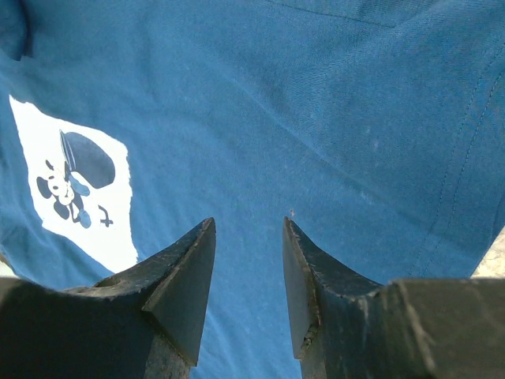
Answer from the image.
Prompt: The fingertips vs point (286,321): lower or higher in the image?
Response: higher

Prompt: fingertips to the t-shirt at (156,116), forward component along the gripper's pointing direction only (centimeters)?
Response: 11.1 cm

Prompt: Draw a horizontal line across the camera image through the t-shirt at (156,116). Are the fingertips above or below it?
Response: below

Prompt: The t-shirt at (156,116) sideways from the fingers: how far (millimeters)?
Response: 73 mm to the left

